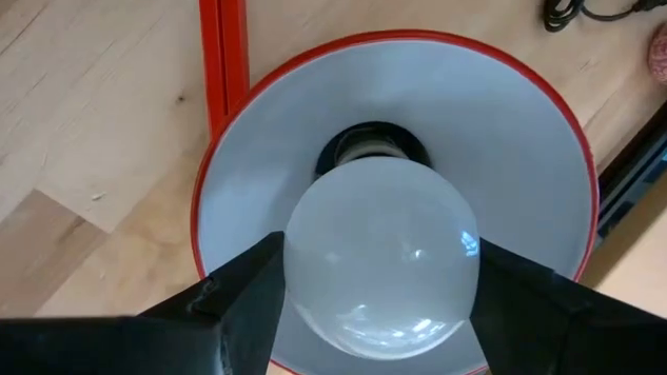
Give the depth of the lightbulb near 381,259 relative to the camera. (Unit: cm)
8.8
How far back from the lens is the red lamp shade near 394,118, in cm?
10.1
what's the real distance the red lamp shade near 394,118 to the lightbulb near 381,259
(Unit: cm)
4.2
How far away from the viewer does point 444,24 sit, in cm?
23.1
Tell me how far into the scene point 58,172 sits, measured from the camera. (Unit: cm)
19.1
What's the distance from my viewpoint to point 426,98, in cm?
9.4
